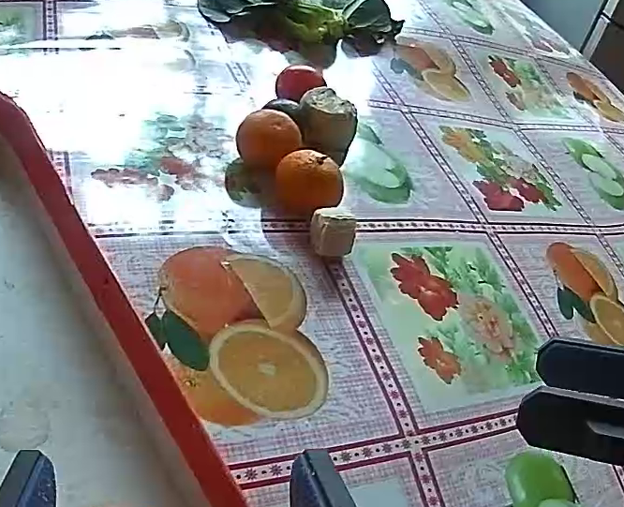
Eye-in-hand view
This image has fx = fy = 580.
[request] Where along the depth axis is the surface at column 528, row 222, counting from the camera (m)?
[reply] 0.378 m.
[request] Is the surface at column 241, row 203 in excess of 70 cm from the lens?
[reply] No.
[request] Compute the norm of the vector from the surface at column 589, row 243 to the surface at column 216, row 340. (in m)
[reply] 0.301 m.
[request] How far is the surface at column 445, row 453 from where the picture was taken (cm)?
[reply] 22.7 cm.
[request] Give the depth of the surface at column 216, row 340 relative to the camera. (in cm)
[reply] 22.7 cm.
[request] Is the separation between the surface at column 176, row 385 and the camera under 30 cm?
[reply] Yes.
